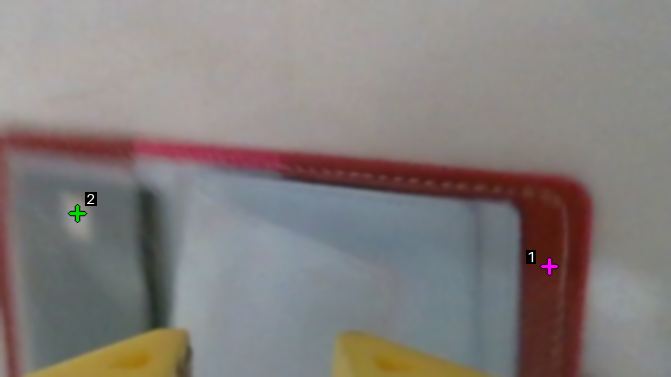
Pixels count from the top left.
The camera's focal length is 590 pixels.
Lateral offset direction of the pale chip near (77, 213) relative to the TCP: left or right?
left

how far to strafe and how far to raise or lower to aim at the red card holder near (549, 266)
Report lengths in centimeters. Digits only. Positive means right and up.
(5.3, 0.4)

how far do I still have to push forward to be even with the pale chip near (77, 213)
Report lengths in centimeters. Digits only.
7.8

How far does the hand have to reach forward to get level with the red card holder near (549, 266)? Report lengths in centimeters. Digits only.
1.8

